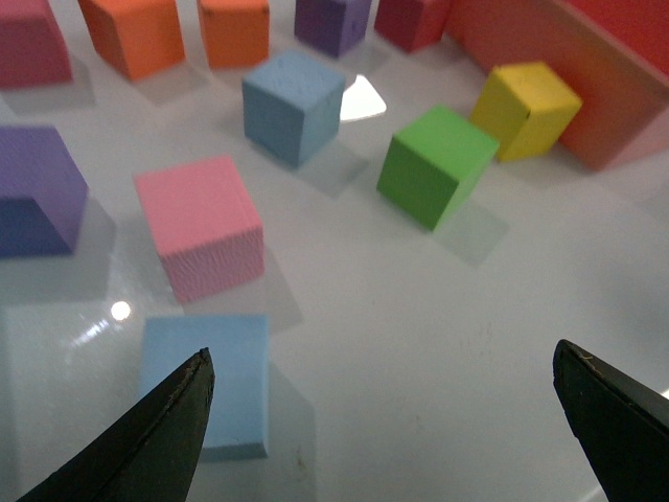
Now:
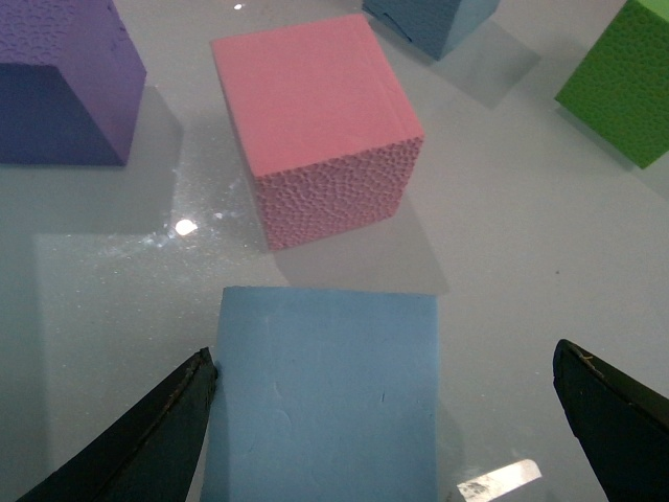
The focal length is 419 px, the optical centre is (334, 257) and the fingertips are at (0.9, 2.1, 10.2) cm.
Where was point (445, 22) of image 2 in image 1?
[295, 147]
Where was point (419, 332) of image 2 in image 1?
[253, 333]
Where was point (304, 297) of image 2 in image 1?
[192, 320]
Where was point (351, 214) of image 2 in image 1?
[232, 276]
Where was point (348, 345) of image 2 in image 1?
[216, 344]
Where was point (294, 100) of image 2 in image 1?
[184, 210]
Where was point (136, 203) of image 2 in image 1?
[82, 280]
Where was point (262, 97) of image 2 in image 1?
[165, 210]
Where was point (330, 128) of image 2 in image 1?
[206, 225]
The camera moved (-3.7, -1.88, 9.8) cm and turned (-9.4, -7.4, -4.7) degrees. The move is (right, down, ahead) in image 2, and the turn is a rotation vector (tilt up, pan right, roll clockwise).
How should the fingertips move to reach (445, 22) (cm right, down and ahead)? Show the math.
Same point in image 1: (295, 147)
Lens distortion: small
Corrected for the turn = (295, 147) rotated by (9.4, 7.4, 4.7) degrees = (361, 69)
Disparity in x = 361 − 445 = -84 px
Pixels from centre = 361 − 334 = 27 px
Depth = (focal length × move right − pixels from centre × move ahead) / disparity = (419 × (-3.7) − 27 × 9.8) / (-84) = (-1550.3 − 264.6) / (-84) = -1814.9 / (-84) = 21.6 cm
Right of the camera ≈ 5.9 cm
Down from the camera ≈ -12.2 cm
From the fingertips = (right, down, depth) − fingertips = (5.9, -12.2, 21.6) − (0.9, 2.1, 10.2) = (5.0, -14.3, 11.4) cm
Would the fingertips close on that exact spot? no
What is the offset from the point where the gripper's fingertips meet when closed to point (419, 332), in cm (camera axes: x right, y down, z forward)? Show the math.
Same point in image 1: (253, 333)
Lens distortion: small
Corrected for the turn = (253, 333) rotated by (9.4, 7.4, 4.7) degrees = (306, 258)
Disparity in x = 306 − 419 = -113 px
Pixels from centre = 306 − 334 = -28 px
Depth = (focal length × move right − pixels from centre × move ahead) / disparity = (419 × (-3.7) − (-28) × 9.8) / (-113) = (-1550.3 − (-274.4)) / (-113) = -1275.9 / (-113) = 11.3 cm
Right of the camera = (x − centre x) × depth / focal length = (419 − 334) × 11.3 / 419 = 2.3 cm
Down from the camera = (y − centre y) × depth / focal length = (332 − 257) × 11.3 / 419 = 2.0 cm
From the fingertips = (right, down, depth) − fingertips = (2.3, 2.0, 11.3) − (0.9, 2.1, 10.2) = (1.4, -0.1, 1.1) cm
Would the fingertips close on that exact spot? maybe
